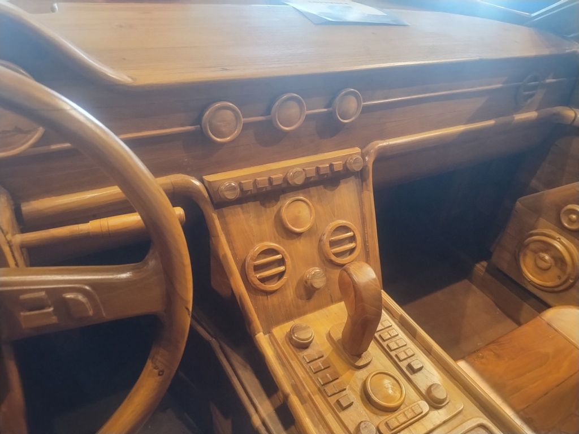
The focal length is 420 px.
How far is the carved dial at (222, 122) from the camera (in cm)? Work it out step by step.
Opposite edges: (200, 122), (243, 122)
Actual span ≈ 5.5 cm
Apparent span = 243 - 200 = 43 px
Distance = focal length · actual span / apparent span = 420 · 5.5 / 43 = 53.7 cm
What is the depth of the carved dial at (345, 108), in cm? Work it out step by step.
Opposite edges: (347, 88), (347, 123)
Actual span ≈ 5.3 cm
Apparent span = 123 - 88 = 35 px
Distance = focal length · actual span / apparent span = 420 · 5.3 / 35 = 63.6 cm
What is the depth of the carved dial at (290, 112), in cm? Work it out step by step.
Opposite edges: (288, 93), (288, 132)
Actual span ≈ 5.4 cm
Apparent span = 132 - 93 = 39 px
Distance = focal length · actual span / apparent span = 420 · 5.4 / 39 = 58.2 cm
